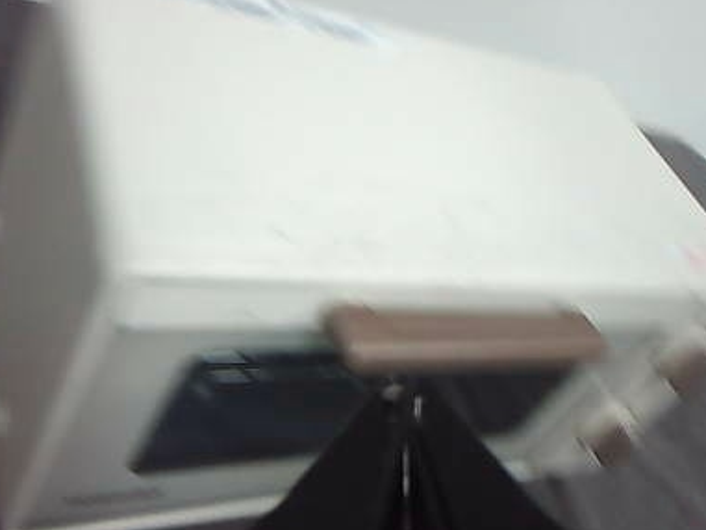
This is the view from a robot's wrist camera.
**Question:** How far is the handle seen at [466, 336] from me, looking through this camera?
**Answer:** 332 mm

**Question:** distance from camera to the oven seen at [358, 182]?
**Answer:** 349 mm

**Question:** How far from the camera would you say the spot at [340, 113] is?
**Answer:** 379 mm

**Question:** What is the depth value of the spot at [251, 516]?
**Answer:** 445 mm

**Question:** Quick one: depth of the spot at [530, 529]?
**Answer:** 81 mm

